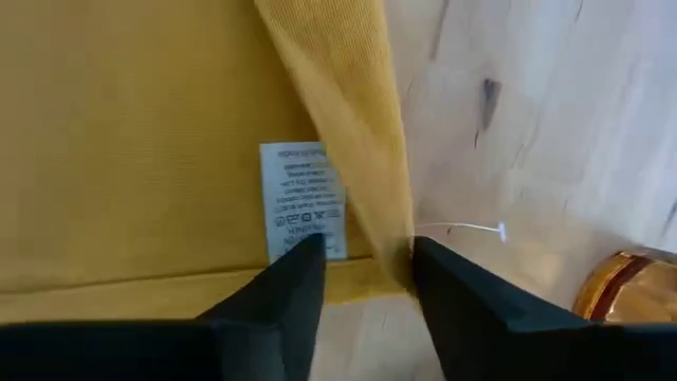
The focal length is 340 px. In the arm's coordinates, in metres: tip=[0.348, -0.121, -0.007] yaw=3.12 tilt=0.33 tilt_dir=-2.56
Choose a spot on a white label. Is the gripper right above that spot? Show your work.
White label: at (304, 191)
Spot straight below the gripper: (370, 249)
Error right in the picture ≈ -0.021 m
Error up in the picture ≈ 0.020 m
Picture right, in the arm's axes = (cos(yaw), sin(yaw)) = (cos(3.12), sin(3.12)) = (-1.000, 0.022)
Picture up, in the arm's axes = (-sin(yaw), cos(yaw)) = (-0.022, -1.000)
Move = error right × picture right + error up × picture up = -0.021 × (-1.000, 0.022) + 0.020 × (-0.022, -1.000) = (0.021, -0.020) m
Goal = tip + move = (0.348, -0.121) + (0.021, -0.020) = (0.369, -0.141) m
Length of the move = √(0.021² + (-0.020)²) = 0.029 m
Lined up (within 0.02 m)? 0.029 ≥ 0.02, so no
